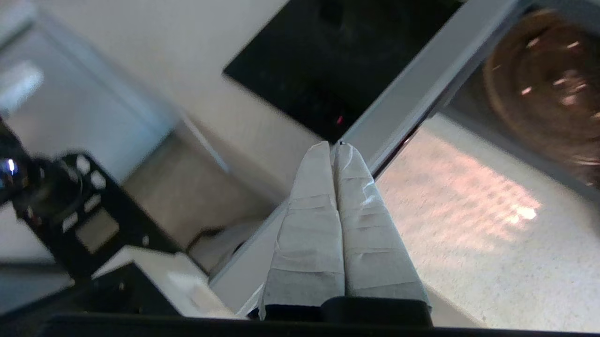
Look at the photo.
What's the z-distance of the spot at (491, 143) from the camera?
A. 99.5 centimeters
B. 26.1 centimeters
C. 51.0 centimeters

C.

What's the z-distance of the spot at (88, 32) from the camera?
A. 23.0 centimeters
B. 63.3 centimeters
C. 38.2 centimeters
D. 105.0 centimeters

B.

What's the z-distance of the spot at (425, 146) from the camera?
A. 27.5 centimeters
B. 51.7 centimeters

B.

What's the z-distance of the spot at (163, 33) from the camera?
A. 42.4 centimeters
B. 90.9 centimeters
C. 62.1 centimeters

C.

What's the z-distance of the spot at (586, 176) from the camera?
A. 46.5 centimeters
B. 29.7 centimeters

A.

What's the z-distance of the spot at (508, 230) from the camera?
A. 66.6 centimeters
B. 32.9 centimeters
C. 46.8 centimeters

C.

